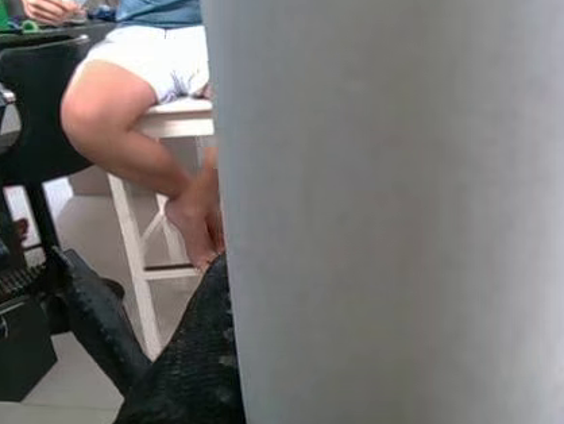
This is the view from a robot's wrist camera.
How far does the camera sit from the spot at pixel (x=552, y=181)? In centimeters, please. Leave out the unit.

5

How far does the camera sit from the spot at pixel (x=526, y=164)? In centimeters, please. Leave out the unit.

5

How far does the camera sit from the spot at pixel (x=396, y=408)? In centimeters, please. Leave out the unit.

5

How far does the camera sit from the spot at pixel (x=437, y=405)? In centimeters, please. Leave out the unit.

5

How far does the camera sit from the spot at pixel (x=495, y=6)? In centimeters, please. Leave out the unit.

4

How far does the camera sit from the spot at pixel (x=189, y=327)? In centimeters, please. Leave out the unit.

7

